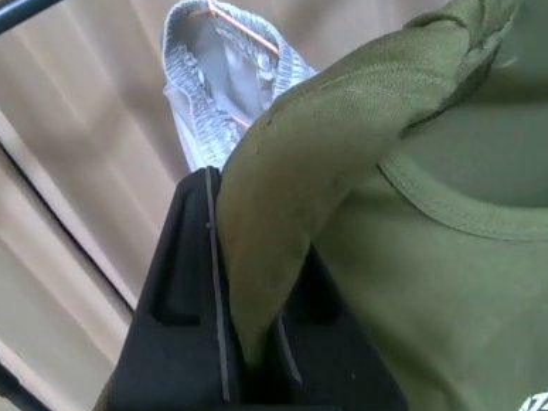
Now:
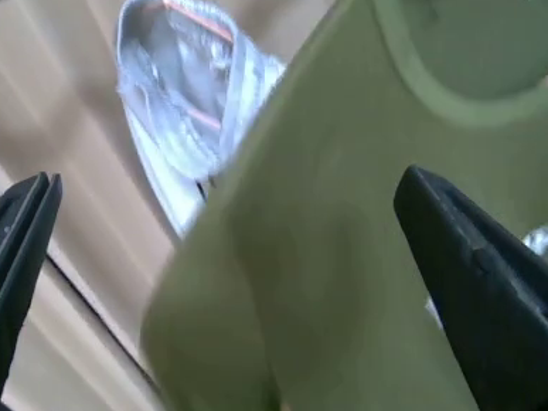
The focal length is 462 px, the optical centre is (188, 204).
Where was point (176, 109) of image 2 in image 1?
[221, 115]
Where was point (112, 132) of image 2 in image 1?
[155, 136]
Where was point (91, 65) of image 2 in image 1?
[135, 69]
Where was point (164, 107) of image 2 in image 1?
[209, 112]
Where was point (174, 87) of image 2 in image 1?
[221, 90]
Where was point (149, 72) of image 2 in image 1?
[195, 77]
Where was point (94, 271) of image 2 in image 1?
[133, 273]
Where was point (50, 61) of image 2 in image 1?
[95, 65]
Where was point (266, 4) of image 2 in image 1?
[318, 6]
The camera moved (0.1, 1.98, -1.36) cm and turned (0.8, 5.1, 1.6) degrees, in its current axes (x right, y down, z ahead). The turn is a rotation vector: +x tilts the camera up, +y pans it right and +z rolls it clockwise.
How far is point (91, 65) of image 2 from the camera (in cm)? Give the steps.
Match in image 1: (135, 69)
Lens distortion: small
Without the rotation = (135, 69) rotated by (-0.8, -5.1, -1.6) degrees = (89, 76)
Shift in y = 76 - 65 = 11 px
Pixels from centre = 76 - 204 = -128 px
Depth = (focal length * move down - pixels from centre * move ahead) / shift = (462 * 1.98 - (-128) * (-1.36)) / 11 = (914.76 - 174.08) / 11 = 740.68 / 11 = 67.3 cm
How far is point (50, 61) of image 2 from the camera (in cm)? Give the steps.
Match in image 1: (95, 65)
Lens distortion: small
Without the rotation = (95, 65) rotated by (-0.8, -5.1, -1.6) degrees = (48, 72)
Shift in y = 72 - 61 = 11 px
Pixels from centre = 72 - 204 = -132 px
Depth = (focal length * move down - pixels from centre * move ahead) / shift = (462 * 1.98 - (-132) * (-1.36)) / 11 = (914.76 - 179.52) / 11 = 735.24 / 11 = 66.8 cm
